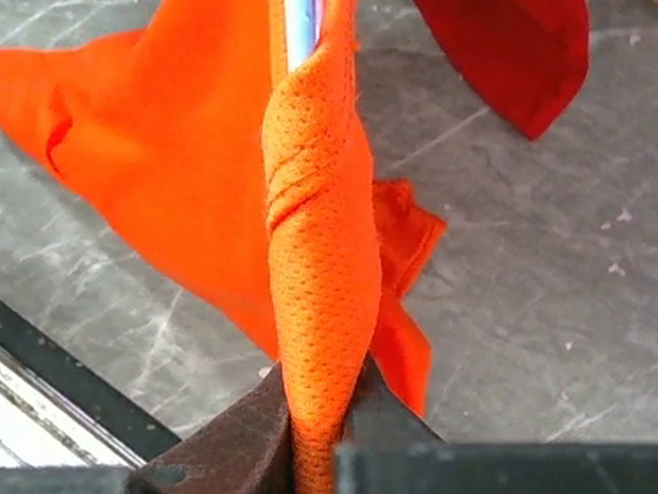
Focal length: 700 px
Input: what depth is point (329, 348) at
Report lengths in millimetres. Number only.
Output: 104
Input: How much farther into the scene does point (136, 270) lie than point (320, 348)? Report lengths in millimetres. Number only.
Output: 430
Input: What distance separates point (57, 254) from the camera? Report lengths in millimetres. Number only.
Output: 544
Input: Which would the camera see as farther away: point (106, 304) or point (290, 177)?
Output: point (106, 304)
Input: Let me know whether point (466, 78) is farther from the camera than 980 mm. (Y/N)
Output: N.
